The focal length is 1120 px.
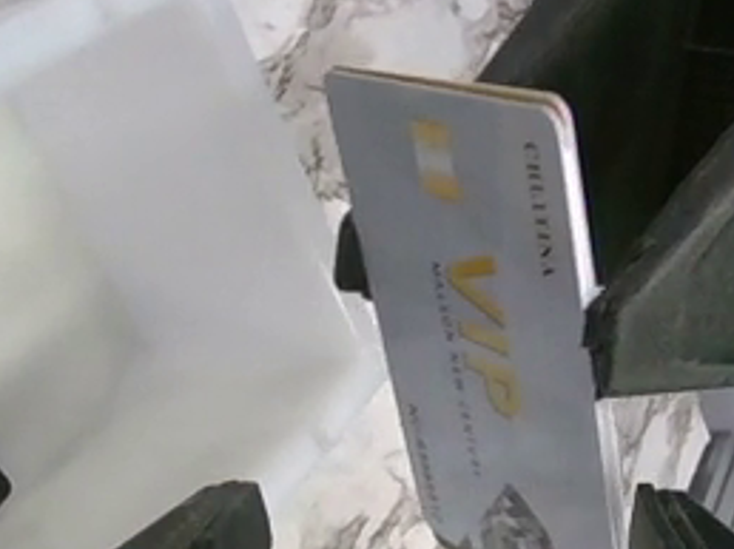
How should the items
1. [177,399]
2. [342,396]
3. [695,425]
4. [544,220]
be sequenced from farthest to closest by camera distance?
[695,425] → [177,399] → [342,396] → [544,220]

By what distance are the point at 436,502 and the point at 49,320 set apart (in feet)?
0.524

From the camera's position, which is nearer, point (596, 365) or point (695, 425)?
point (596, 365)

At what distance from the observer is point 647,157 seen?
220mm

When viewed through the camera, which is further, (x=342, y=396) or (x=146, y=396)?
(x=146, y=396)

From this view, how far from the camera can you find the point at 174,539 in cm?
11.8

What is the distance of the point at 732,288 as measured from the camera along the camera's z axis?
152 mm

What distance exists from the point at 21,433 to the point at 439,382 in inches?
6.50

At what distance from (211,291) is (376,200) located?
153 millimetres

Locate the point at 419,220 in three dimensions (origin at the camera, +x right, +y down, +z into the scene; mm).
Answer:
(8, -8, 163)

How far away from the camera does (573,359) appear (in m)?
0.144

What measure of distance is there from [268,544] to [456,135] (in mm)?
60

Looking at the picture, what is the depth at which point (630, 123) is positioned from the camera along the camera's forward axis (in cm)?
21.5

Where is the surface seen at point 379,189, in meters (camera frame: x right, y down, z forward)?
(0.002, -0.012, 0.169)

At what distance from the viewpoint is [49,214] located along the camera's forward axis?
1.052ft

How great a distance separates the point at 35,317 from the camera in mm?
312

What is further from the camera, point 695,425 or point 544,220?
point 695,425

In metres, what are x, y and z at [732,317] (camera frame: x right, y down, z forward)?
(0.052, 0.006, 0.153)

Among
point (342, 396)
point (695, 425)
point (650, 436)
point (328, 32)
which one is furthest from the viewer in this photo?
point (695, 425)

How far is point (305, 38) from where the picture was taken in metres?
0.417

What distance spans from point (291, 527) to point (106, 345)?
0.098m

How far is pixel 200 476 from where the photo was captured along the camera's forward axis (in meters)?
0.271

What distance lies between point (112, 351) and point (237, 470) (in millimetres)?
81
